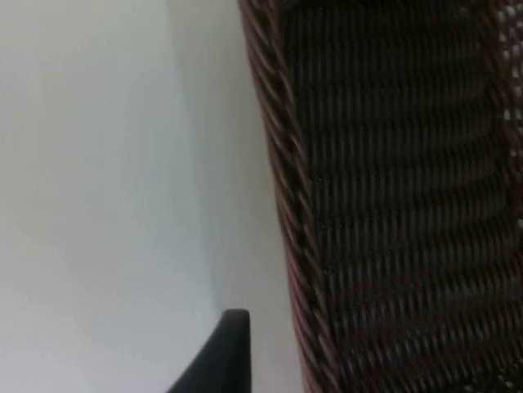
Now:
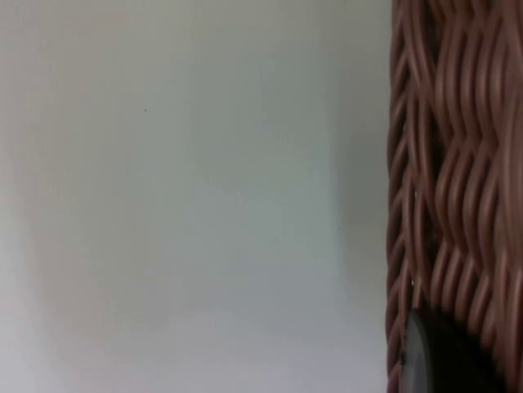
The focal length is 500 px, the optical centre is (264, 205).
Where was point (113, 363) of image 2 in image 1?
out of view
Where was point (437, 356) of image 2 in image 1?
on the gripper
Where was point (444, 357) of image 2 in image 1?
on the gripper
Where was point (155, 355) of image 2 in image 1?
out of view
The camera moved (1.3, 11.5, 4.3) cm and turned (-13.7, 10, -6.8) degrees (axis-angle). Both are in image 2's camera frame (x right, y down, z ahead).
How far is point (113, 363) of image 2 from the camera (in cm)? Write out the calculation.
Match in image 1: out of view, so can't triangulate
Depth by eye: about 26.2 cm
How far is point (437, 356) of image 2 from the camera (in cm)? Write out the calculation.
Match in image 1: it moves with the camera, so can't triangulate
Depth by eye: about 11.6 cm
